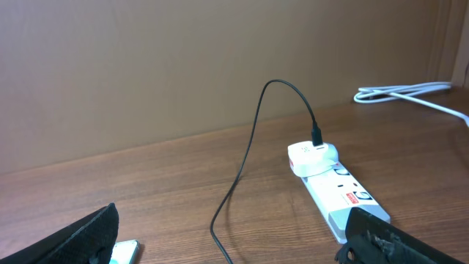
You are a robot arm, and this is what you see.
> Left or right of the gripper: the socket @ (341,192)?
Right.
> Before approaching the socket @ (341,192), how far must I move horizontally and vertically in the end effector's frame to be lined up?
14.3 cm to the right and 13.2 cm down.
